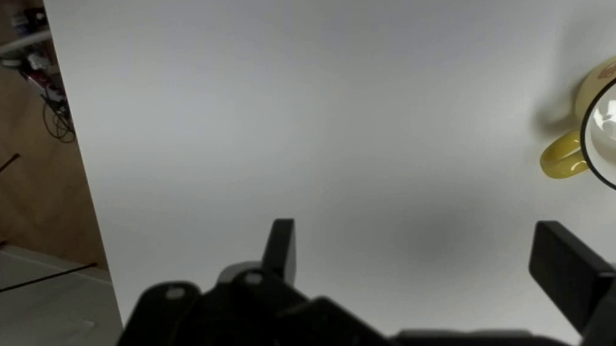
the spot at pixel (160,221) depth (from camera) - 62.9 centimetres
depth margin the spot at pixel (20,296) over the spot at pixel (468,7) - 136.2 centimetres
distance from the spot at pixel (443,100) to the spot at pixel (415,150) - 5.7 centimetres
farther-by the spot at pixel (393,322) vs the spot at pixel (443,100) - 12.4 centimetres
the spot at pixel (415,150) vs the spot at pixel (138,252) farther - The spot at pixel (138,252)
